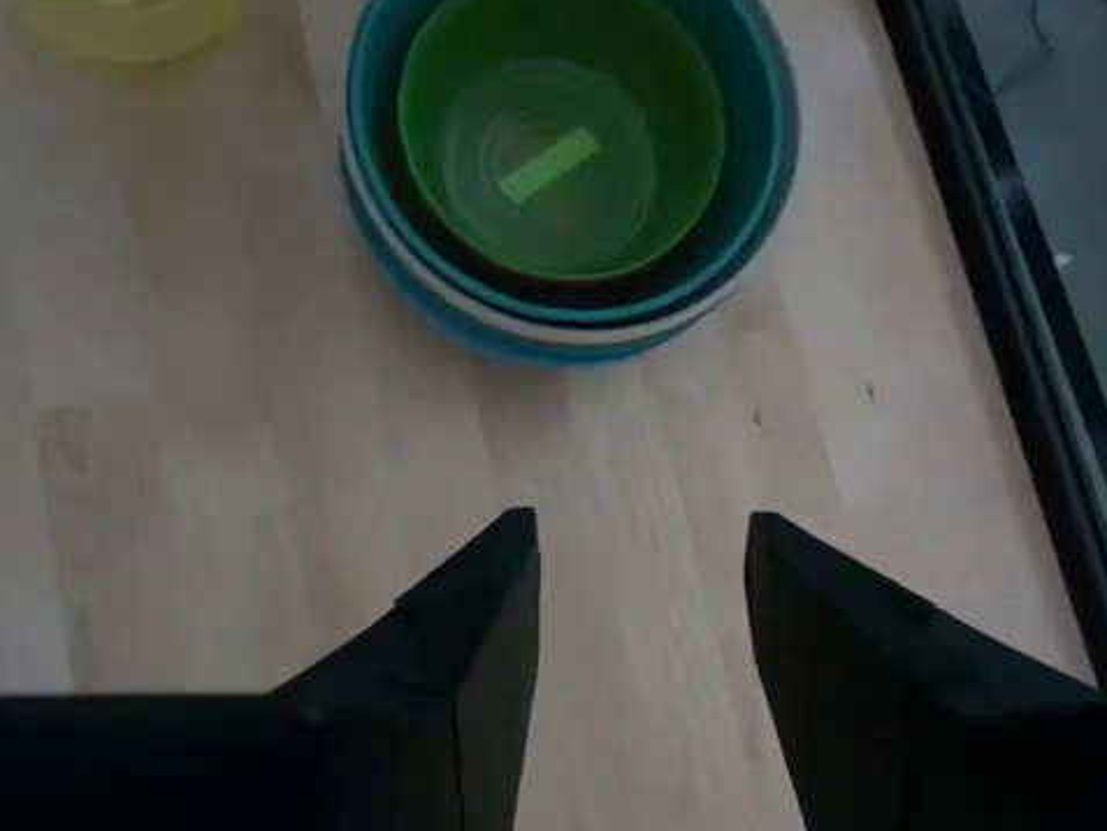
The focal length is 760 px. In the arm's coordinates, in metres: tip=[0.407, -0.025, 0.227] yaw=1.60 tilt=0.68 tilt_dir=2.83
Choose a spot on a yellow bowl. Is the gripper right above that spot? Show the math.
Yellow bowl: pixel (117, 29)
Spot straight below the gripper: (449, 600)
Error right in the image ≈ -0.162 m
Error up in the image ≈ 0.242 m
Image right, in the arm's axes = (cos(yaw), sin(yaw)) = (cos(1.60), sin(1.60)) = (-0.029, 1.000)
Image up, in the arm's axes = (-sin(yaw), cos(yaw)) = (-1.000, -0.029)
Move = error right · image right + error up · image up = -0.162 · (-0.029, 1.000) + 0.242 · (-1.000, -0.029) = (-0.237, -0.169) m
Target = tip + move = (0.407, -0.025) + (-0.237, -0.169) = (0.170, -0.194) m
Length of the move = √((-0.237)² + (-0.169)²) = 0.291 m
Lined up (within 0.02 m)? 0.291 ≥ 0.02, so no
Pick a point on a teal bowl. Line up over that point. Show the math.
Teal bowl: pixel (699, 270)
Spot straight below the gripper: (449, 600)
Error right in the image ≈ 0.070 m
Error up in the image ≈ 0.112 m
Image right, in the arm's axes = (cos(yaw), sin(yaw)) = (cos(1.60), sin(1.60)) = (-0.029, 1.000)
Image up, in the arm's axes = (-sin(yaw), cos(yaw)) = (-1.000, -0.029)
Move = error right · image right + error up · image up = 0.070 · (-0.029, 1.000) + 0.112 · (-1.000, -0.029) = (-0.114, 0.067) m
Target = tip + move = (0.407, -0.025) + (-0.114, 0.067) = (0.293, 0.042) m
Length of the move = √((-0.114)² + 0.067²) = 0.132 m
Already lined up (within 0.02 m)? 0.132 ≥ 0.02, so no
